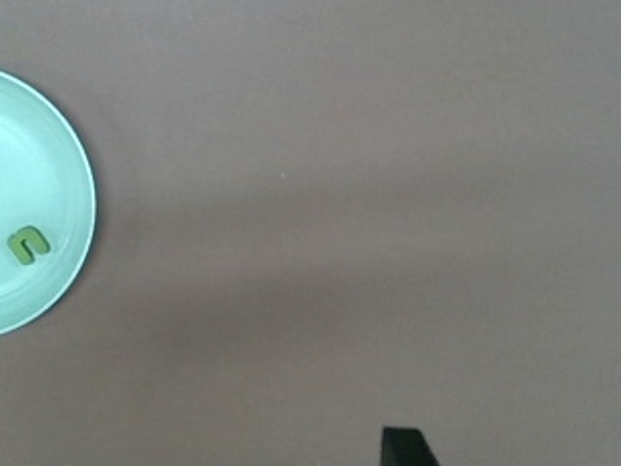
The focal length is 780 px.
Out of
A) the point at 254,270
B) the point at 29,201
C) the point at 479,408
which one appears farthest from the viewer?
the point at 479,408

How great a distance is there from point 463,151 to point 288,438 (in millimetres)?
252

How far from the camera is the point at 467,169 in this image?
585 mm

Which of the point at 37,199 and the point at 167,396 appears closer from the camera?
the point at 37,199

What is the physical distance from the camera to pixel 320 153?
1.861 ft

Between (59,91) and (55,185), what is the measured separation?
0.223 ft

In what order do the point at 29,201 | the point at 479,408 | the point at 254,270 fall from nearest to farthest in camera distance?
1. the point at 29,201
2. the point at 254,270
3. the point at 479,408

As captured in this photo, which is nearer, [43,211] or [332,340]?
[43,211]

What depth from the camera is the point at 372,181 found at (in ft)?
1.892

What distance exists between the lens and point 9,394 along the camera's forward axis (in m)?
0.574

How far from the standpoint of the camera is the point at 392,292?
1.954 feet

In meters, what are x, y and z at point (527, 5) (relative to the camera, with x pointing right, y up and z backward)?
(0.154, 0.164, -0.565)

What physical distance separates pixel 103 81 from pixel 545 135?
1.059ft

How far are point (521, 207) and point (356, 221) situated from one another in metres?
0.122

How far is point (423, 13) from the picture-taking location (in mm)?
556

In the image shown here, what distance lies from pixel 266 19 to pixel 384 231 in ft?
0.583

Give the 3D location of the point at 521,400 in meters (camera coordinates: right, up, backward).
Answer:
(0.157, -0.125, -0.625)

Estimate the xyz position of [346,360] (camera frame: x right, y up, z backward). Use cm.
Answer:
(2.5, -9.4, -60.2)

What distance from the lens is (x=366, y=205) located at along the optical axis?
58.0cm

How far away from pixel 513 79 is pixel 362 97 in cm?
11.0

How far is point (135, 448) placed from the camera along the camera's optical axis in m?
0.595

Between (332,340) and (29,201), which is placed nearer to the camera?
(29,201)

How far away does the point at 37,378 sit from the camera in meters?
0.574
